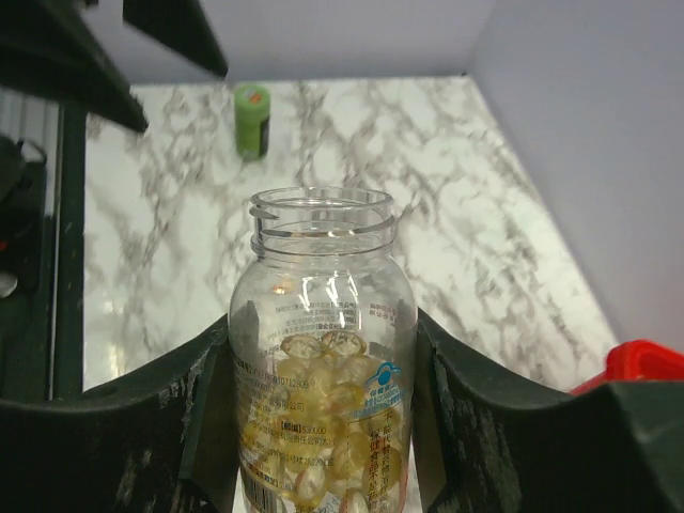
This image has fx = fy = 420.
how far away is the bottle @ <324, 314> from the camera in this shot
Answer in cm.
9.6

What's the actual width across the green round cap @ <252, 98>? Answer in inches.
1.9

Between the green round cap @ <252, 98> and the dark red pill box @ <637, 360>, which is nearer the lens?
dark red pill box

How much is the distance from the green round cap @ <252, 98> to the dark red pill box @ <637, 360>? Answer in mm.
522

